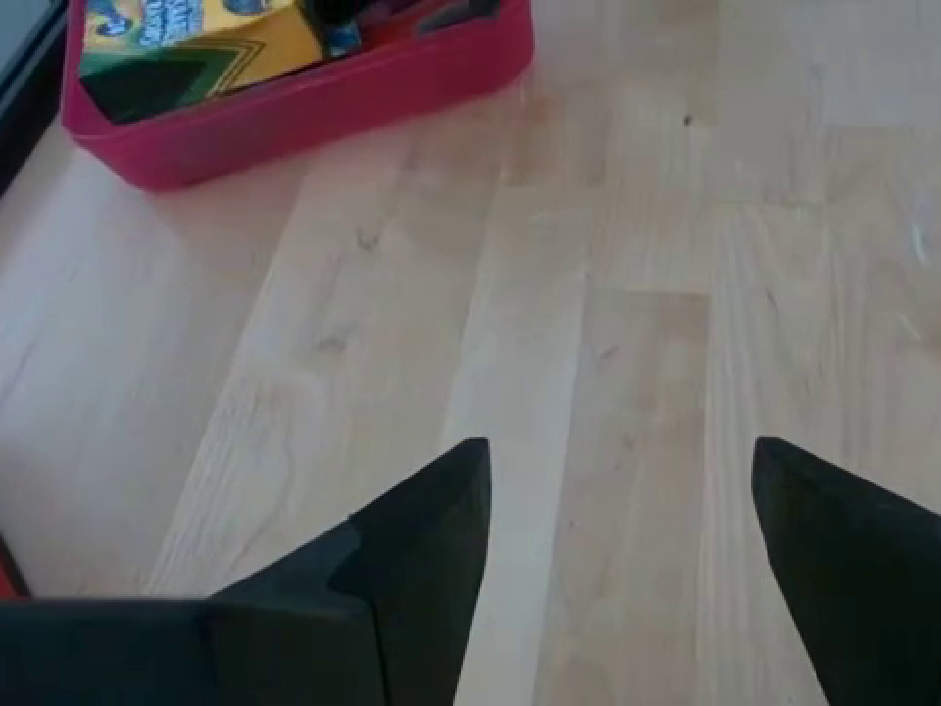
Query: Compared with the jaws, is the green-yellow crayon box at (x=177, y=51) on the left or the right?
A. left
B. right
Result: A. left
Query: The green-yellow crayon box — depth?
A. 39cm
B. 28cm
Result: B. 28cm
